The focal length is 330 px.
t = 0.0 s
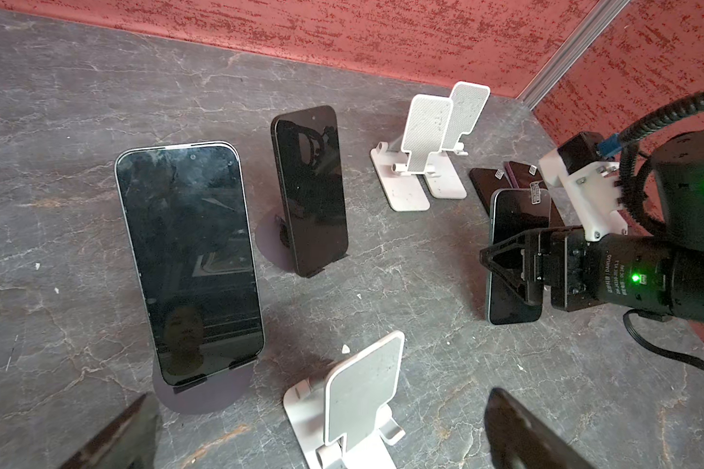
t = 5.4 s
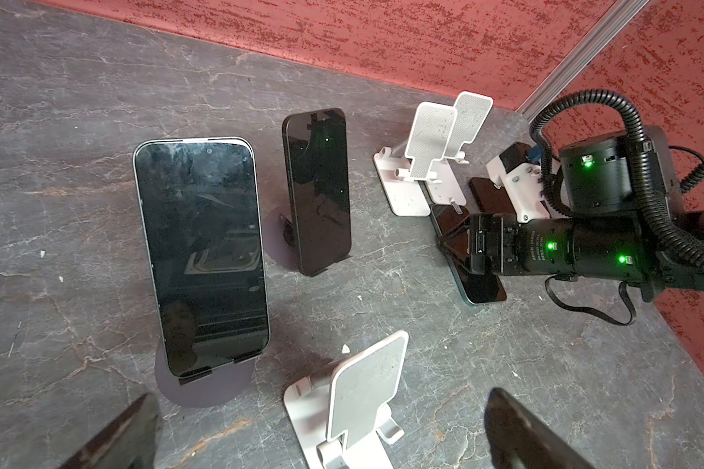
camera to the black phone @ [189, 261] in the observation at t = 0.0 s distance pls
Maybe 8.2 in.
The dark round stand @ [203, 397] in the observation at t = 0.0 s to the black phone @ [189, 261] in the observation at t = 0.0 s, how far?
Around 5.1 in, point to point.
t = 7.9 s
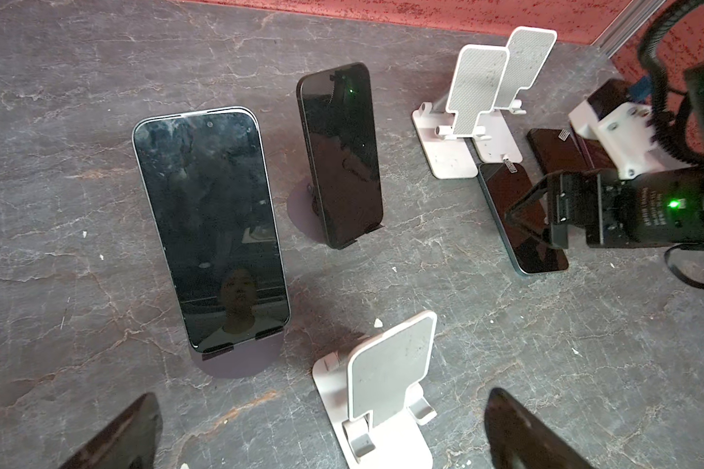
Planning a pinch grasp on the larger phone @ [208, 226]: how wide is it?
About 2.7 in.
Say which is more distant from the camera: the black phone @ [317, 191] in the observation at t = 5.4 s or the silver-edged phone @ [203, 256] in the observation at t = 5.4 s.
That's the black phone.
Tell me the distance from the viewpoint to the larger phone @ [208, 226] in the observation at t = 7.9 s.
The depth is 8.0 in.
